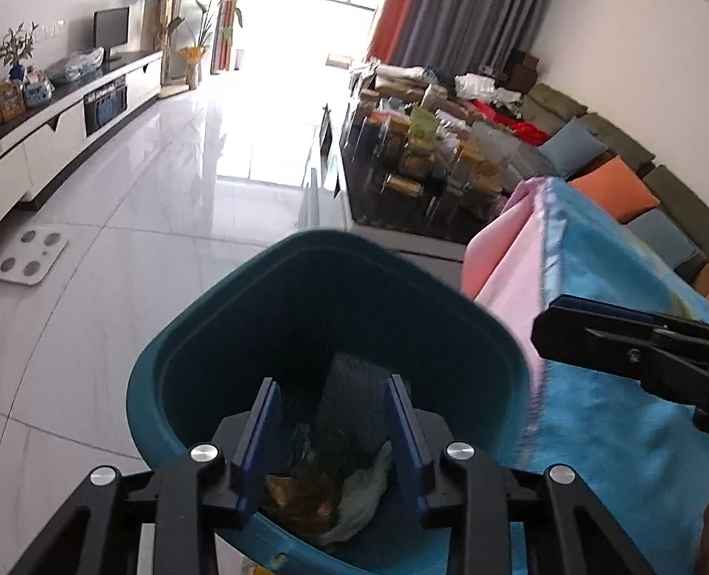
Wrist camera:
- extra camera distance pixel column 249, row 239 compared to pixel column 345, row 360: 778 millimeters
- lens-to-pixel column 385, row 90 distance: 1632 millimeters
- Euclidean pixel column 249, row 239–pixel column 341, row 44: 2768 millimeters
